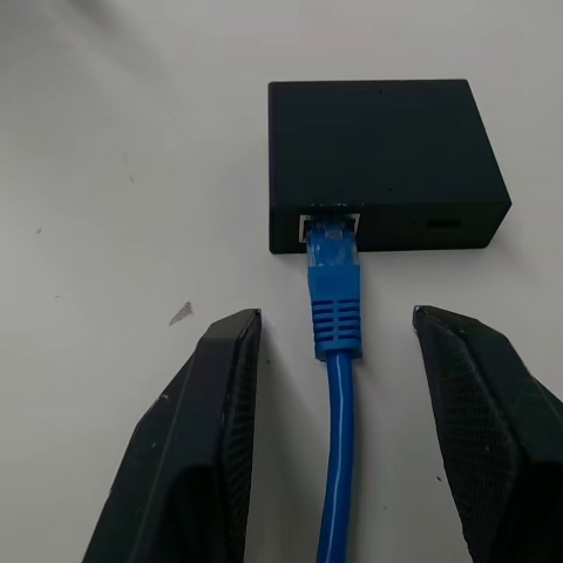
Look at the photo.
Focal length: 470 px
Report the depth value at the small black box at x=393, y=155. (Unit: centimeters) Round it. 11 cm.
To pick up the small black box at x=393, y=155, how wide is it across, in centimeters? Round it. 5 cm.
